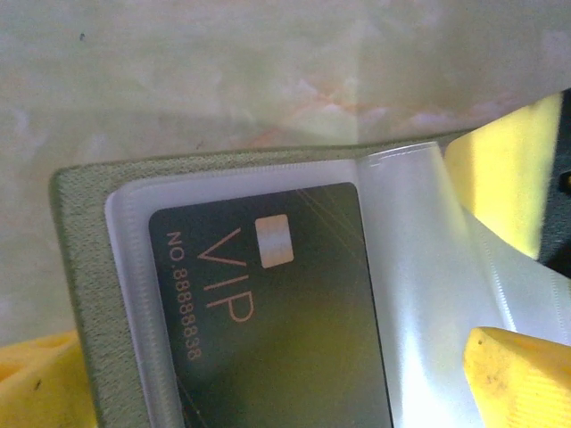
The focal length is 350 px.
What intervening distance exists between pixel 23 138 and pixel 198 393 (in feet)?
0.27

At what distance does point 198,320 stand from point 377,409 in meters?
0.06

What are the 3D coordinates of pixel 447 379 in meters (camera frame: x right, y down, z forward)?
(0.052, 0.053, 0.112)

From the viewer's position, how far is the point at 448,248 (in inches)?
4.60

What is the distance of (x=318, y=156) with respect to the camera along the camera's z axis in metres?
0.11

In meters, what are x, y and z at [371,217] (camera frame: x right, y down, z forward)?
(0.026, 0.001, 0.107)

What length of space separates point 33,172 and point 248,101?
64mm

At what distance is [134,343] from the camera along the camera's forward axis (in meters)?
0.07

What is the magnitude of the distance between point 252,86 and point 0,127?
0.231 feet

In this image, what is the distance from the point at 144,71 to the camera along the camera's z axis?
0.332ft

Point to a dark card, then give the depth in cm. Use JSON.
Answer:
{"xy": [268, 312], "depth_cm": 8.3}

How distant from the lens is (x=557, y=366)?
68 mm

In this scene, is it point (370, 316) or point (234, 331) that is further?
point (370, 316)

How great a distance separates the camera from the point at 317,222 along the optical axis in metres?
0.09

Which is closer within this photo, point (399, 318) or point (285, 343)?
point (285, 343)

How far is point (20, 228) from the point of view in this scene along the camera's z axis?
3.75 inches

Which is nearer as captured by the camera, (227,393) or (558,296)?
(227,393)

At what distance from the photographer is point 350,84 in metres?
0.11
